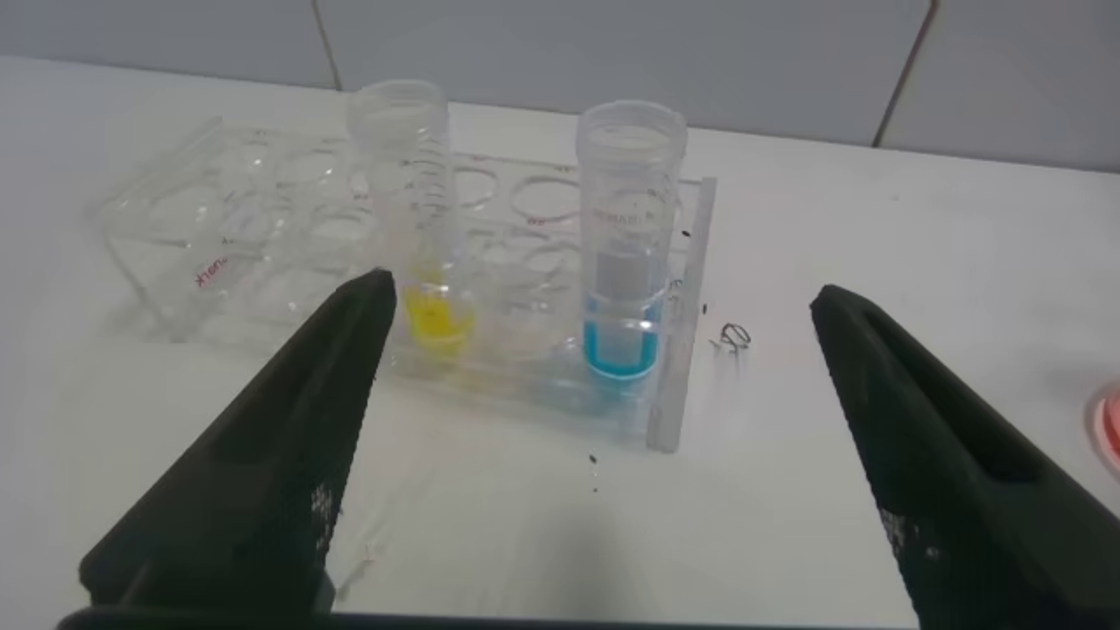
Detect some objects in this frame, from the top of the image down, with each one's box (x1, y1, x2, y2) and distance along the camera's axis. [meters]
clear plastic tube: [346, 80, 472, 354], 0.171 m
clear plastic tube: [578, 102, 688, 380], 0.157 m
red round object: [1101, 394, 1120, 457], 0.227 m

